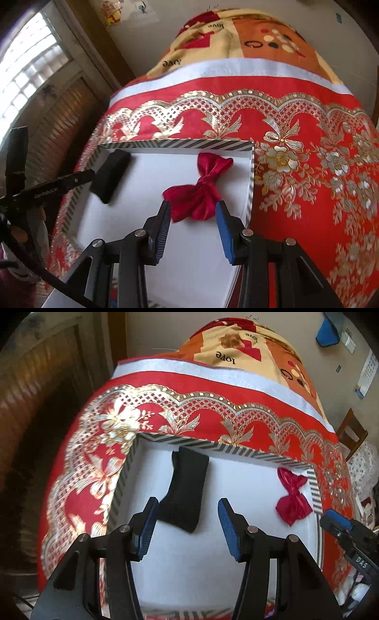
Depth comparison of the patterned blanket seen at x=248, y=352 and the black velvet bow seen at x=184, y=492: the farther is the patterned blanket.
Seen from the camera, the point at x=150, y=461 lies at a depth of 208 mm.
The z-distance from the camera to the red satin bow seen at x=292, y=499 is 190 mm.
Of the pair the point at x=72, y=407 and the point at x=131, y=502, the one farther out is the point at x=72, y=407.
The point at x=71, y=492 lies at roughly 169 mm from the camera.
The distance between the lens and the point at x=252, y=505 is 199 mm.
